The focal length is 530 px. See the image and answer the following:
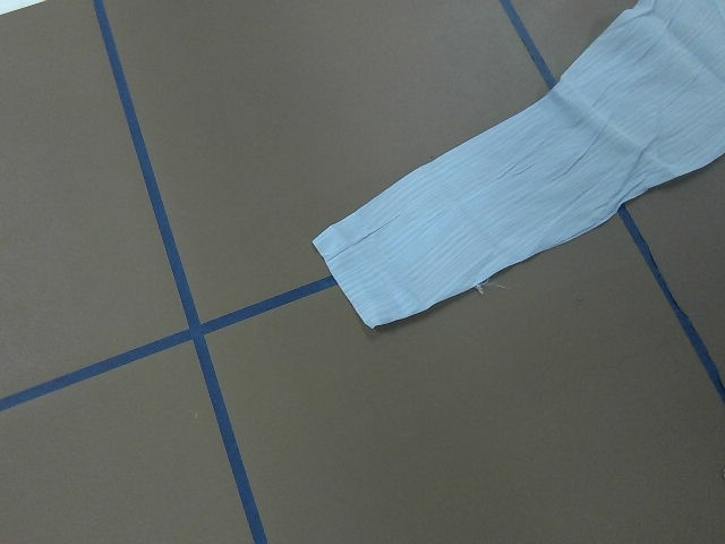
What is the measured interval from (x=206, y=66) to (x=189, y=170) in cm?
11.6

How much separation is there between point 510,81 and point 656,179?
0.169 meters

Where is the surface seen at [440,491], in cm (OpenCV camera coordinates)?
(6.2, 17.5, 42.7)

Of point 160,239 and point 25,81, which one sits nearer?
point 160,239

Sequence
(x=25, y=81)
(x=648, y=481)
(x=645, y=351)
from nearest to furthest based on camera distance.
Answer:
1. (x=648, y=481)
2. (x=645, y=351)
3. (x=25, y=81)

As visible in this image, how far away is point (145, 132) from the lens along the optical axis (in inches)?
20.28

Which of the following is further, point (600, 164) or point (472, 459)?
point (600, 164)

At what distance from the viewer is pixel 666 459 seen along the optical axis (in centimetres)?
43.2

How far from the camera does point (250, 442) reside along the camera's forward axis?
438mm

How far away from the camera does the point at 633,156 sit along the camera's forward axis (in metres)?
0.502

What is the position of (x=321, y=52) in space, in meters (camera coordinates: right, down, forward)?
(-0.043, -0.227, 0.537)

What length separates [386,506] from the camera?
1.393 feet

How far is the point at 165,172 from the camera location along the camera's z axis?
0.503m

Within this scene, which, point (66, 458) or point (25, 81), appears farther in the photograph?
point (25, 81)

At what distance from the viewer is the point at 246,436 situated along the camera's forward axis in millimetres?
439

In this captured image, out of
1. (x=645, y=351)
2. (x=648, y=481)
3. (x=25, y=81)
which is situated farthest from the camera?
(x=25, y=81)

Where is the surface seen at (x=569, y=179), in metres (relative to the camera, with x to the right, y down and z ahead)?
(0.194, -0.090, 0.497)

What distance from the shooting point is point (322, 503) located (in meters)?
0.425

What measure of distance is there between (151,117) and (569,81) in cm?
41.5

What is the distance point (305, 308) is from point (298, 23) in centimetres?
30.2

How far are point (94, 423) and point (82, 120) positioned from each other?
0.958 ft

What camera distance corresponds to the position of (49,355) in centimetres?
45.8

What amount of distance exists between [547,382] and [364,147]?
0.272 m
